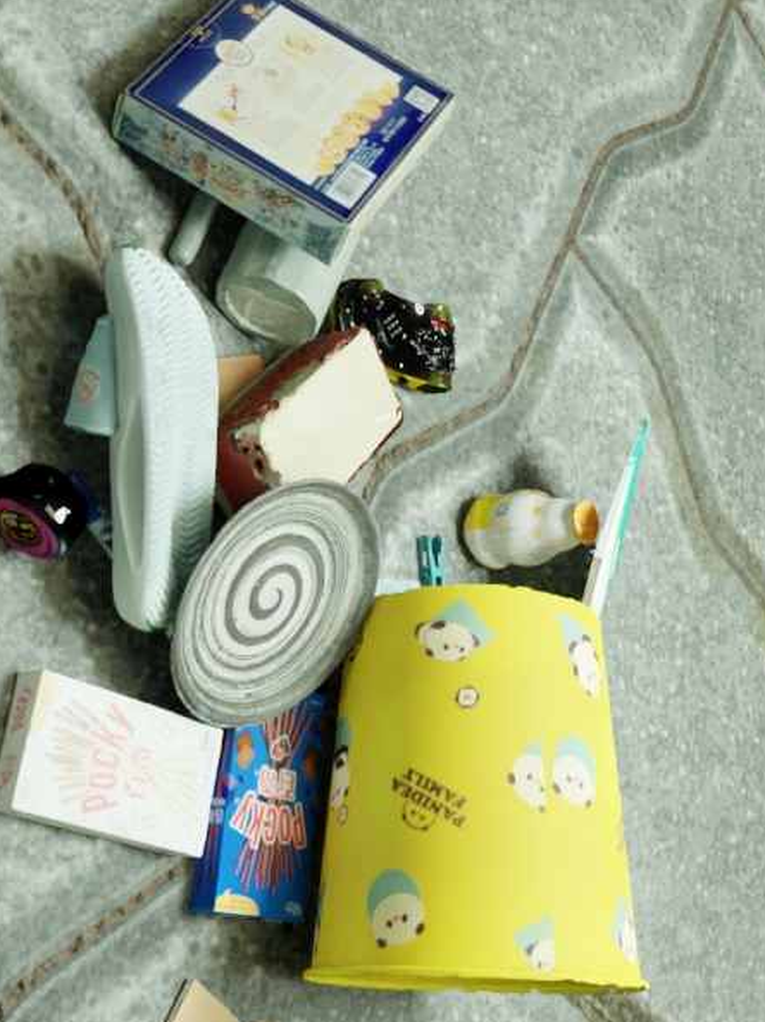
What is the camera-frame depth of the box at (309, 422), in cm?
111.2
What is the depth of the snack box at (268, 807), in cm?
107.8
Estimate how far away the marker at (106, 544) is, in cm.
103.0
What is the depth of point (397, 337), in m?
1.219
